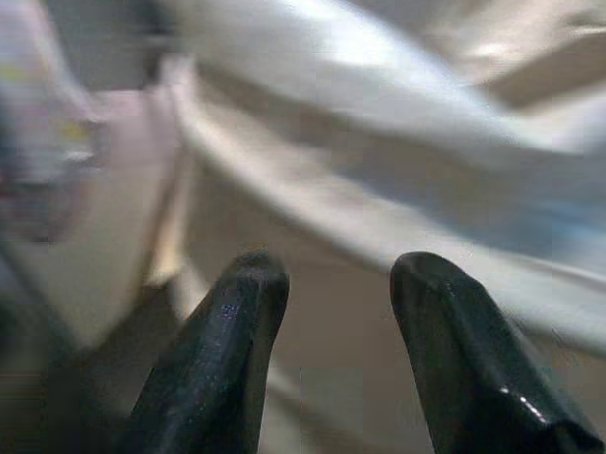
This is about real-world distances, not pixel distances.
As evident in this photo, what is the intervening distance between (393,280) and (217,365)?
0.177 ft

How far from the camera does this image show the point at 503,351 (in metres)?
0.06

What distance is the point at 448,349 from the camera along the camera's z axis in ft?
0.23

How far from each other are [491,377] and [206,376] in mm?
42

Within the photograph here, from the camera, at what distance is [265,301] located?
0.07 m

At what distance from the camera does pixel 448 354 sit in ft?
0.23

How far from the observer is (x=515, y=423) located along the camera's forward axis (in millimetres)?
56

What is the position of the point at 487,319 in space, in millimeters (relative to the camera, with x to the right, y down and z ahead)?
(31, 16, 66)

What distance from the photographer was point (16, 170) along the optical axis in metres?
0.43

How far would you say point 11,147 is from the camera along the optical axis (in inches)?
16.48

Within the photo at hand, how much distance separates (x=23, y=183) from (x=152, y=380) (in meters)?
0.49

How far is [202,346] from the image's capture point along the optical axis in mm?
62

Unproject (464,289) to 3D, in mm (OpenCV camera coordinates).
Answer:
(30, 12, 73)

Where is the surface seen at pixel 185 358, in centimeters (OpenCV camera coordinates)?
(-1.8, 2.0, 6.1)

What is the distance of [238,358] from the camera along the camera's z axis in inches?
2.44
